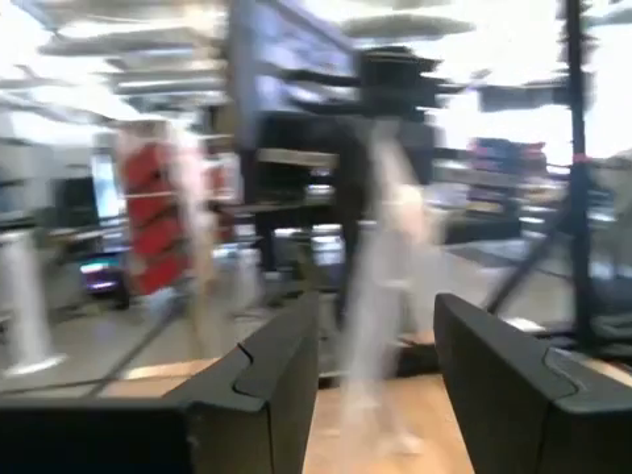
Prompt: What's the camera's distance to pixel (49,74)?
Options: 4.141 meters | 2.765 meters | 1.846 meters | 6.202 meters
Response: 4.141 meters

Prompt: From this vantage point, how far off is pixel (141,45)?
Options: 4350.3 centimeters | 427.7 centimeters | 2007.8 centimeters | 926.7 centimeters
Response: 427.7 centimeters

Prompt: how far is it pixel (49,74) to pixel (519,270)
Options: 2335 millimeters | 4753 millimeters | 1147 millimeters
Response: 4753 millimeters

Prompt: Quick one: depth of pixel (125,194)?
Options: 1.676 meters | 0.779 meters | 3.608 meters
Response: 3.608 meters

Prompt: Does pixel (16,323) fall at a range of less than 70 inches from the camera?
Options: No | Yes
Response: No

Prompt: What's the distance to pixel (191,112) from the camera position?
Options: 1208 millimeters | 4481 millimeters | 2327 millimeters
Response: 4481 millimeters

